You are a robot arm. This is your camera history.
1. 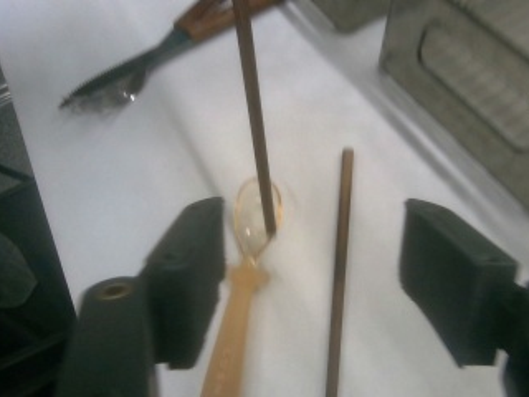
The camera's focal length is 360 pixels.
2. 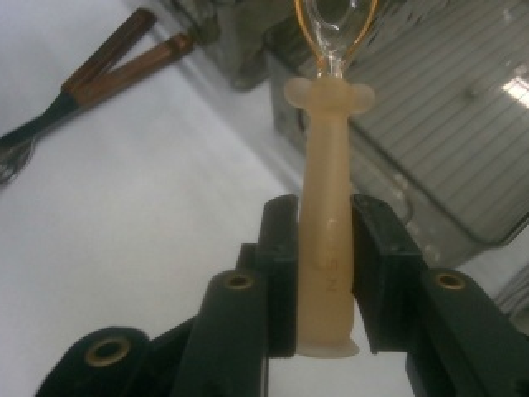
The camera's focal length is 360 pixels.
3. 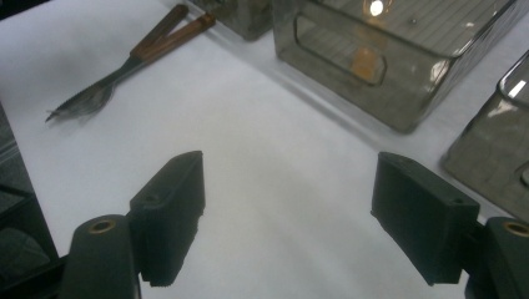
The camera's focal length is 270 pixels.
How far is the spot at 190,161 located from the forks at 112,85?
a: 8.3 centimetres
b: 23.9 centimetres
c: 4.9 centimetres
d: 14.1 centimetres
b
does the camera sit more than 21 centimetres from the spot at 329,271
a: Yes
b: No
b
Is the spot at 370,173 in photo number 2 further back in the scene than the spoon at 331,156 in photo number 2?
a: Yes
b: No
a
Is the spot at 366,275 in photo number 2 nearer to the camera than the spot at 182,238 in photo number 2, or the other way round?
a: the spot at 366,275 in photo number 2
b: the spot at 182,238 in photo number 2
a
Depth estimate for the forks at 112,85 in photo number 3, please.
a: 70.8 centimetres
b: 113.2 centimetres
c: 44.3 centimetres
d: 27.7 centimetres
d
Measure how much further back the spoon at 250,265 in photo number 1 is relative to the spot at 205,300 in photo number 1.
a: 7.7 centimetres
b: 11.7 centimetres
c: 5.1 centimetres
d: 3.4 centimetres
b
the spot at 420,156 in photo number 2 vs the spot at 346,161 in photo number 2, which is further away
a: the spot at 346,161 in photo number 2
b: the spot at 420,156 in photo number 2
b
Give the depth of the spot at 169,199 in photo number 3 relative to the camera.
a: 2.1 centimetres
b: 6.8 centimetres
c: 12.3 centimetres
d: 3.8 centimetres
b
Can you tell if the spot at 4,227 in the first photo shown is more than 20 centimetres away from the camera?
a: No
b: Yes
b
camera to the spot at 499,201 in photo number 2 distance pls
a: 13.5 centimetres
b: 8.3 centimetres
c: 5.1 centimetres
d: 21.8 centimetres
d
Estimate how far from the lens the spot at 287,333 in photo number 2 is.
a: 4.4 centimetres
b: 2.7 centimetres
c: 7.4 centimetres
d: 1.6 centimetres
c
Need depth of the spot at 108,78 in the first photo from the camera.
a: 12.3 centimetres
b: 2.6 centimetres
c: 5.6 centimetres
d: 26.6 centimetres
d
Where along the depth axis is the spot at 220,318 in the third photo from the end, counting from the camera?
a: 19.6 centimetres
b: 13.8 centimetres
a
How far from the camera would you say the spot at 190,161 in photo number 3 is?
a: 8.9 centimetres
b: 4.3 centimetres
a
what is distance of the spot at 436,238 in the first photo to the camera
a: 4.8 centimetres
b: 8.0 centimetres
b
